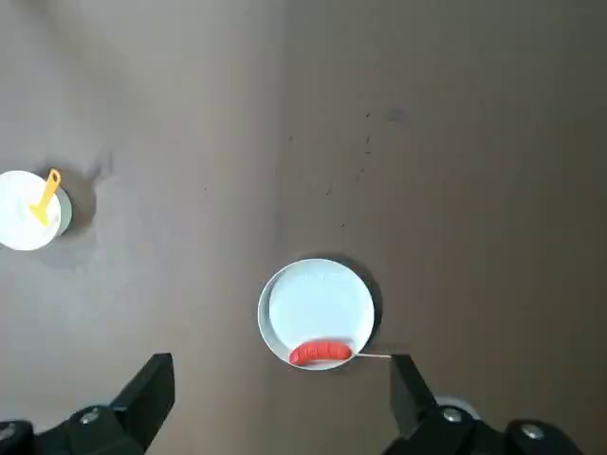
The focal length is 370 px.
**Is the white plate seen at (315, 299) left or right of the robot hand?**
right

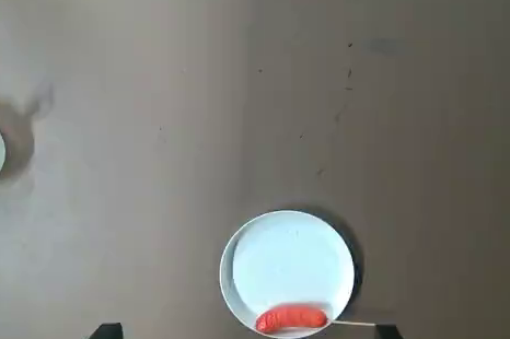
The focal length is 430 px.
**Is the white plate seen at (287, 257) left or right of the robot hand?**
right

